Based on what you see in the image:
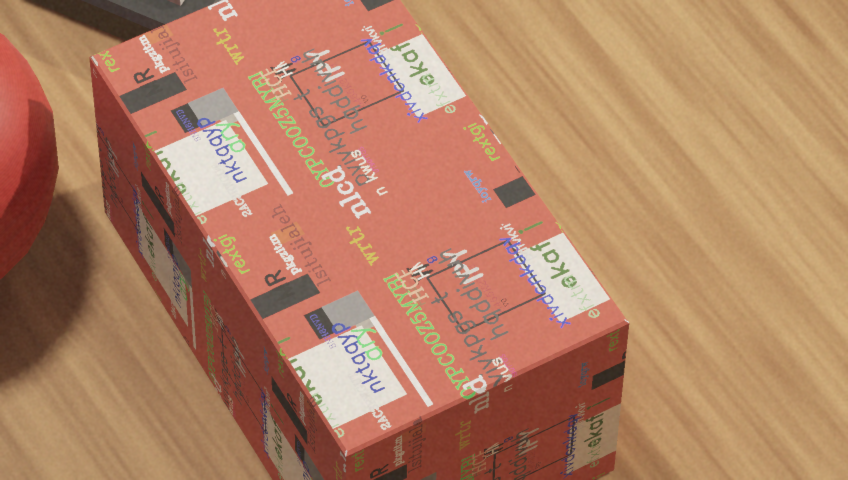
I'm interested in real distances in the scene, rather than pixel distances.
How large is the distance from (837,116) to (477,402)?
18.0 cm

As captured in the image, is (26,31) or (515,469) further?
(26,31)

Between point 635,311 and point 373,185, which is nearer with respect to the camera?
point 373,185

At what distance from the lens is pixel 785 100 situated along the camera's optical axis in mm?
1024

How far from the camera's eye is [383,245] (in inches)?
35.84

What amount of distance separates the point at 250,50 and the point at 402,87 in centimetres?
4.0

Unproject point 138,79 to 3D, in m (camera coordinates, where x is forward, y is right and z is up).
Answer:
(0.938, -0.072, 0.040)

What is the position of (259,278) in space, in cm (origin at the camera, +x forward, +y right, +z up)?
(90.4, -4.0, -0.9)

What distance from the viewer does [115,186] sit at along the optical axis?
38.40 inches

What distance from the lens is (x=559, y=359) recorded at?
89.5 cm

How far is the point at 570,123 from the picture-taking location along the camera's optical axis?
3.342 ft

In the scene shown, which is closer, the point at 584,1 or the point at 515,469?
the point at 515,469

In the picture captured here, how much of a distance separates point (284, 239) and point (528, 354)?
0.067m

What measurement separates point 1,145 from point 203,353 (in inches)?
3.05

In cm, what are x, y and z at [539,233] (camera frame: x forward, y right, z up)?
(91.3, 2.8, 0.2)

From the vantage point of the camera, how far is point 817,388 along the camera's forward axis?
97.1 cm

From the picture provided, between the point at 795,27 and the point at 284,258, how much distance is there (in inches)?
7.86

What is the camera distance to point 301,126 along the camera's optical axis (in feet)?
3.053

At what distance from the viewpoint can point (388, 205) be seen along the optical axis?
0.917 m

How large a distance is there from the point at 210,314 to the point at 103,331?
0.162ft

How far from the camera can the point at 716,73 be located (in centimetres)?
102.9
